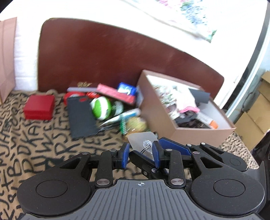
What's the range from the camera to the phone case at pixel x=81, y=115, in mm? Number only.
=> 306
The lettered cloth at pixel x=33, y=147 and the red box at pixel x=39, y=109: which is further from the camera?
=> red box
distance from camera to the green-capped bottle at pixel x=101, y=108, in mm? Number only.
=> 316
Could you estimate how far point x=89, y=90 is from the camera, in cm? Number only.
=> 39.7
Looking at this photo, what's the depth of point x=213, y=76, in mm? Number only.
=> 545
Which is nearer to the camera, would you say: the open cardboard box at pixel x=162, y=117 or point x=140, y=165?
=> point x=140, y=165
